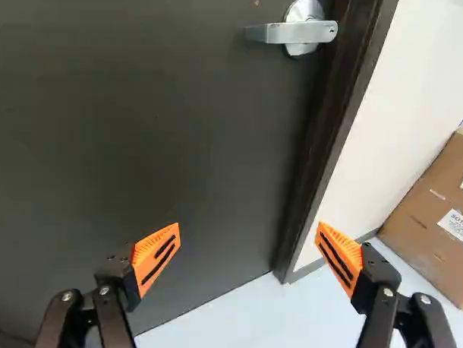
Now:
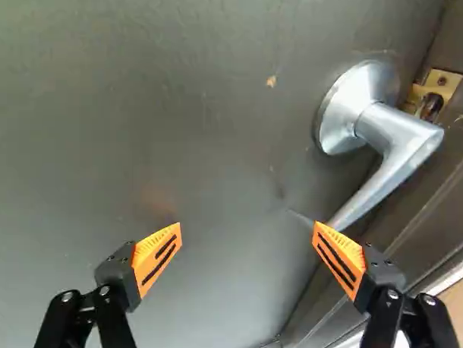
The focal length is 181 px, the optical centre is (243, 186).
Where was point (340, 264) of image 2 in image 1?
on the gripper
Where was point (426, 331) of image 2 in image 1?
on the gripper
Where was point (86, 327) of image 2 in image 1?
on the gripper
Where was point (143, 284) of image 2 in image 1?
on the gripper
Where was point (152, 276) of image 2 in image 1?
on the gripper
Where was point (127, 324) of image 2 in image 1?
on the gripper
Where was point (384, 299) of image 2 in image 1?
on the gripper
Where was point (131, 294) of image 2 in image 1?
on the gripper
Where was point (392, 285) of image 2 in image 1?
on the gripper
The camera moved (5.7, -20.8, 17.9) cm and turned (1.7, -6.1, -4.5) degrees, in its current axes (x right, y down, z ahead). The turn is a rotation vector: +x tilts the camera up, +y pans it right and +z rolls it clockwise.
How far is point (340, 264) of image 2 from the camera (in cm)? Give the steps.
Match in image 1: it moves with the camera, so can't triangulate
Depth by eye ≈ 13.7 cm
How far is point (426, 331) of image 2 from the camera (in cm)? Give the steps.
Match in image 1: it moves with the camera, so can't triangulate
Depth by eye ≈ 8.4 cm
